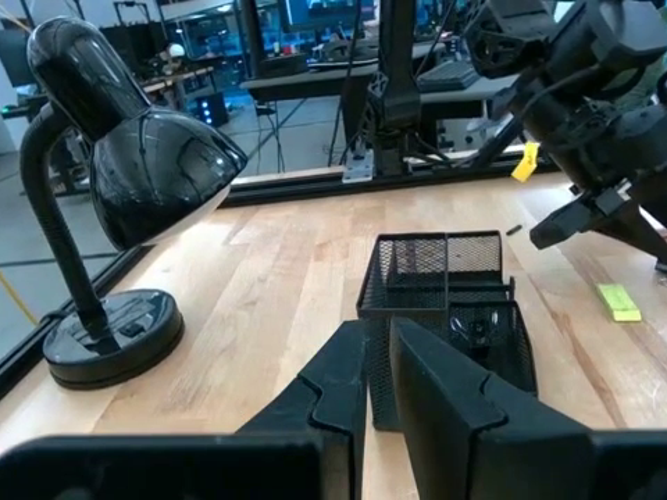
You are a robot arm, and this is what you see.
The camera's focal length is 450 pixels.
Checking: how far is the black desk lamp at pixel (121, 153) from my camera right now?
33.0 centimeters
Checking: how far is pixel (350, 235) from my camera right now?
60.4 centimeters
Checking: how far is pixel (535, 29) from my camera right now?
39.6 centimeters
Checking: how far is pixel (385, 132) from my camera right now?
72.4 centimeters
